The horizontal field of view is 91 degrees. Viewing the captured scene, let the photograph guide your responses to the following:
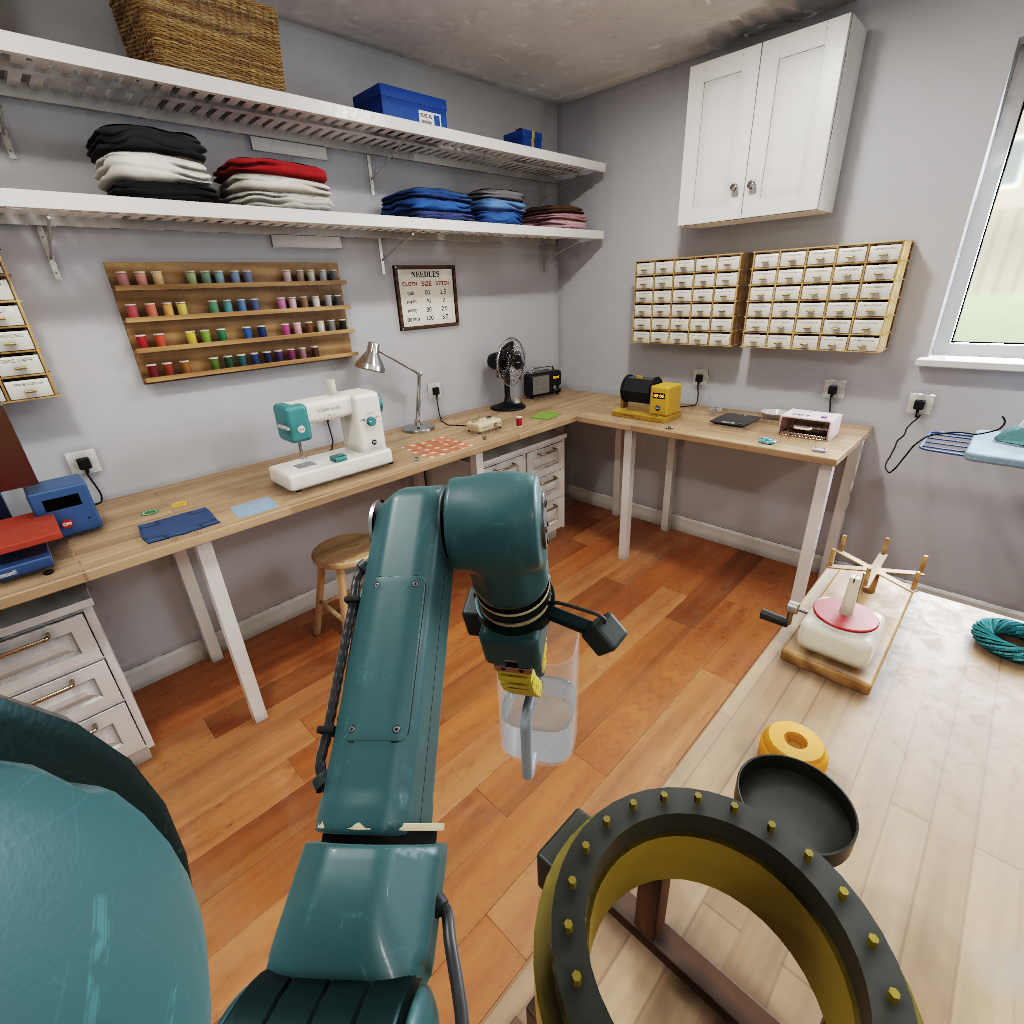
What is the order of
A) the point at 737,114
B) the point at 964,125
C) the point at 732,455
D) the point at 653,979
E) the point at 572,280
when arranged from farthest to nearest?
1. the point at 572,280
2. the point at 732,455
3. the point at 737,114
4. the point at 964,125
5. the point at 653,979

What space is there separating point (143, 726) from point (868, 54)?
3578 millimetres

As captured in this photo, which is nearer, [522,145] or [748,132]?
[748,132]

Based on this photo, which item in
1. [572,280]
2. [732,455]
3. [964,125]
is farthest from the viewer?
[572,280]

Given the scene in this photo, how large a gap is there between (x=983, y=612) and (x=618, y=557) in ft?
6.178

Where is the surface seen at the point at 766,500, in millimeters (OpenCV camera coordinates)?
(1390, -63, 2720)

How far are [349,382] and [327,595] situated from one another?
1.084 m

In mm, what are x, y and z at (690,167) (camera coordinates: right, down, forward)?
(810, -1563, 2261)

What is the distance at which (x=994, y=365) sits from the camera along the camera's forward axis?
1.893m

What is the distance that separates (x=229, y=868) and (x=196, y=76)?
2.236 metres

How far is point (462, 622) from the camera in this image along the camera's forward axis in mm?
2378

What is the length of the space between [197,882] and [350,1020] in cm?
163.6

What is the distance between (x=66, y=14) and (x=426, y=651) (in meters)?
2.303

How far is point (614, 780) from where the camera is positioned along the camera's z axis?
1588 mm

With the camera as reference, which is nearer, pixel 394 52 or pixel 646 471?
pixel 394 52

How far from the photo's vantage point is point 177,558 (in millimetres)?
1978

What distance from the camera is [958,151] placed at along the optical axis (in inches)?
71.82

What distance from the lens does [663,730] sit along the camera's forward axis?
1.757 meters

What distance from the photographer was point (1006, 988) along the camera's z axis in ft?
1.594

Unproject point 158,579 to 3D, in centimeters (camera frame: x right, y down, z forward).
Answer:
(-143.0, 27.3, 201.5)

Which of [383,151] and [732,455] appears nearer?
[383,151]

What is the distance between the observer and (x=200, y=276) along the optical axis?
1848mm

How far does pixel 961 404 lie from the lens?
203.9cm
